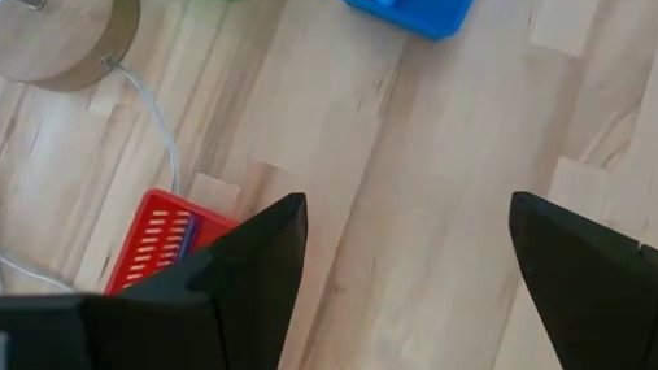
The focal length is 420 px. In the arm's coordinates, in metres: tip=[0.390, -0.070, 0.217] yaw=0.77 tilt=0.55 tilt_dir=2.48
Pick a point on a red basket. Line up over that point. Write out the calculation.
Red basket: at (151, 244)
Spot straight below the gripper: (415, 222)
Error right in the image ≈ -0.194 m
Error up in the image ≈ -0.016 m
Image right, in the arm's axes = (cos(yaw), sin(yaw)) = (cos(0.77), sin(0.77)) = (0.718, 0.696)
Image up, in the arm's axes = (-sin(yaw), cos(yaw)) = (-0.696, 0.718)
Move = error right * image right + error up * image up = -0.194 * (0.718, 0.696) + (-0.016) * (-0.696, 0.718) = (-0.128, -0.147) m
Goal = tip + move = (0.390, -0.070) + (-0.128, -0.147) = (0.262, -0.217) m
Distance to move = sqrt((-0.128)^2 + (-0.147)^2) = 0.195 m
Already lined up (within 0.02 m)? 0.195 >= 0.02, so no
